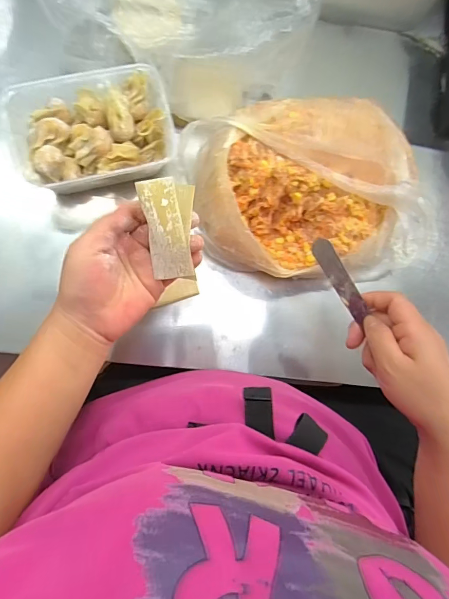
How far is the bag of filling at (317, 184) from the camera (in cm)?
41.7
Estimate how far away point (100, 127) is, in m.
0.385
